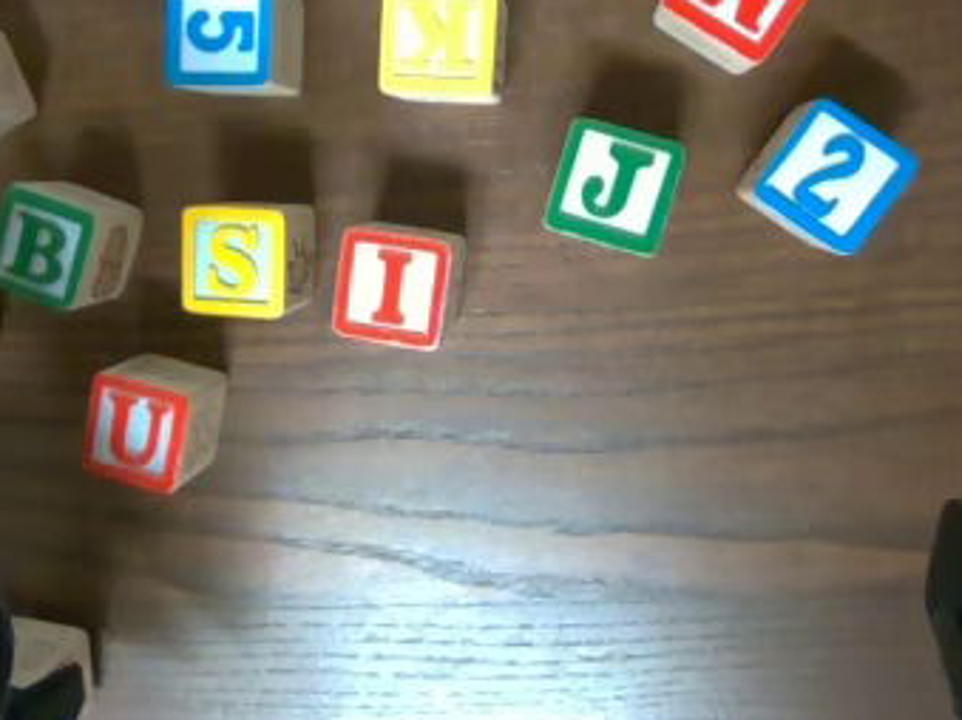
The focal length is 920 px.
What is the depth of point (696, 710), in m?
0.278
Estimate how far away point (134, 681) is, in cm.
30.9
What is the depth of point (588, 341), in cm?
27.2
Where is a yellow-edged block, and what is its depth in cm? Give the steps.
Pixel: (441, 12)
Edges: (381, 41), (503, 41)
Span in the image = 503 - 381 = 122 px
True span ≈ 3.2 cm
Distance from the camera = focal length × true span / span in the image = 920 × 3.2 / 122 = 24.1 cm
